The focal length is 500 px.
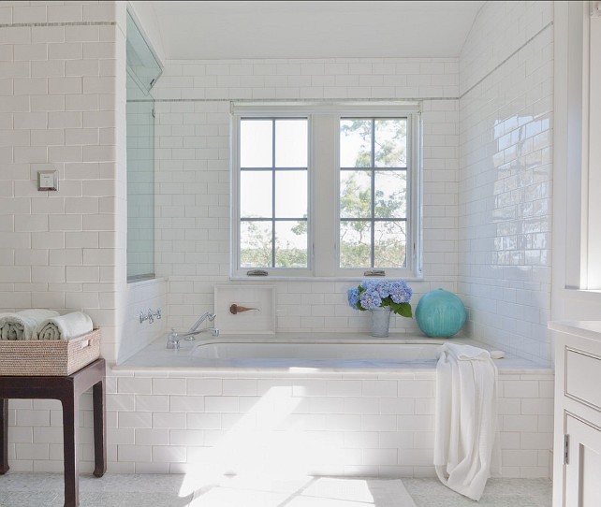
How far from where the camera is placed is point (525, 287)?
2.78m

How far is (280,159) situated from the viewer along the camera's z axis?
3809 mm

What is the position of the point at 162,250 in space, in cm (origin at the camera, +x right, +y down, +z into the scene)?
(-102, -2, 368)

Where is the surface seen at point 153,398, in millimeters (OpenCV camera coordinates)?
(-756, 742, 2564)

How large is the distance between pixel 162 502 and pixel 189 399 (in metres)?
0.48

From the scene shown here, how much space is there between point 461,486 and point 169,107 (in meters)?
3.07

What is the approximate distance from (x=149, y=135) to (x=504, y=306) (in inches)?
103

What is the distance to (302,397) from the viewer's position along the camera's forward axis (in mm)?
2549

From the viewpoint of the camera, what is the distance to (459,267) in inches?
145

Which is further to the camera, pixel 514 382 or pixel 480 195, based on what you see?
pixel 480 195

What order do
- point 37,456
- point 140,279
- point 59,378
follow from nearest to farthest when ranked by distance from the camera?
1. point 59,378
2. point 37,456
3. point 140,279

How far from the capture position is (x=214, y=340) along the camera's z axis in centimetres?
342

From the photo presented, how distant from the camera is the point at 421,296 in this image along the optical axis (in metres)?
3.64

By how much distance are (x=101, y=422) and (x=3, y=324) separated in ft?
2.21

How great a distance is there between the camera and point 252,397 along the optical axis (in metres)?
2.55

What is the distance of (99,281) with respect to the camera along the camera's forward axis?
2602 mm

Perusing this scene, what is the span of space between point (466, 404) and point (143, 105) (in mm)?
2714

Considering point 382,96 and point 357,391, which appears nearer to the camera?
point 357,391

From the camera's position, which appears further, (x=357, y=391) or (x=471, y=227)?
(x=471, y=227)

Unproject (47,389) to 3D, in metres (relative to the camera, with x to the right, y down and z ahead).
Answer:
(-1.10, 0.59, 2.17)

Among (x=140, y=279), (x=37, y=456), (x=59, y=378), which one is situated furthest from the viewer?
(x=140, y=279)

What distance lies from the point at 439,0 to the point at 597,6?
1.30m

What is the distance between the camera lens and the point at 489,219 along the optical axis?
3180 mm
